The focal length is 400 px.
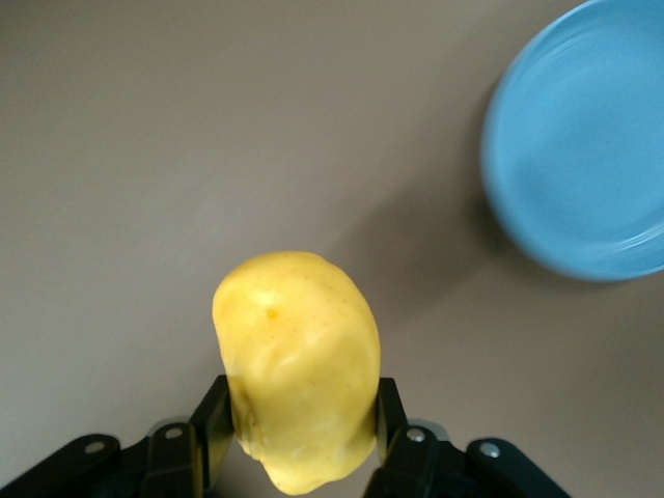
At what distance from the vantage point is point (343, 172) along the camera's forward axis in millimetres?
316

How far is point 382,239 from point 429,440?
22.2 cm

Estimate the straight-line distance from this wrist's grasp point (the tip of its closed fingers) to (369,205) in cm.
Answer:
18.6

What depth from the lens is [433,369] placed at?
0.341 m

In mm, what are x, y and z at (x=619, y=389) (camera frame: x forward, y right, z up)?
(339, 243, -119)

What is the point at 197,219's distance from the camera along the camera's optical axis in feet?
1.066

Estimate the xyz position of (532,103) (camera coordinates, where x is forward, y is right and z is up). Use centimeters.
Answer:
(29.8, 14.8, 11.0)

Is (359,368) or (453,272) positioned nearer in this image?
(359,368)

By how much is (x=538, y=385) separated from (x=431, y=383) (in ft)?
0.302

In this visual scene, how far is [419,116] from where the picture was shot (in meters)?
0.307

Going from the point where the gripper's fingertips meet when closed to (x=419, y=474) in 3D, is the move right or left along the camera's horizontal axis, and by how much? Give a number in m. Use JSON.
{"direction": "right", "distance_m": 0.031}

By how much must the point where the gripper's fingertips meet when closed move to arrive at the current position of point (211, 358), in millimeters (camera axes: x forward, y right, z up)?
(180, -95, -33)

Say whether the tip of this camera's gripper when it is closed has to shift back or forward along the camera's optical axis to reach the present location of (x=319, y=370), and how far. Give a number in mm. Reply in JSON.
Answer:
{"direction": "back", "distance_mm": 34}

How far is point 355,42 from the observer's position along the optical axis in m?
0.300

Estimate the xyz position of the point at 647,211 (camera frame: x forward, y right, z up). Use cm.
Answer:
(30.9, 24.4, 3.1)

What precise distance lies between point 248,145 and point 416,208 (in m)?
0.141

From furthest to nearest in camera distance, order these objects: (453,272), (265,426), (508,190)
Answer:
(453,272), (508,190), (265,426)

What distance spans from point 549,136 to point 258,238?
238 mm

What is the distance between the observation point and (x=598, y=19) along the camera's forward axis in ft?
0.932

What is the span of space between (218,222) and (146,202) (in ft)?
0.198

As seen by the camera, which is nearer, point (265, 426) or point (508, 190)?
point (265, 426)

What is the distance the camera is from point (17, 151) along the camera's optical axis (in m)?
0.320

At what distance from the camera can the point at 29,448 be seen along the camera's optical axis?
361 millimetres

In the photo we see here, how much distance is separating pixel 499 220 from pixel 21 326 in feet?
1.352

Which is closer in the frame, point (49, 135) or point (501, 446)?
point (501, 446)

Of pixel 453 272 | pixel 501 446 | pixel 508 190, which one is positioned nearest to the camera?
pixel 501 446

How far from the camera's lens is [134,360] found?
346mm
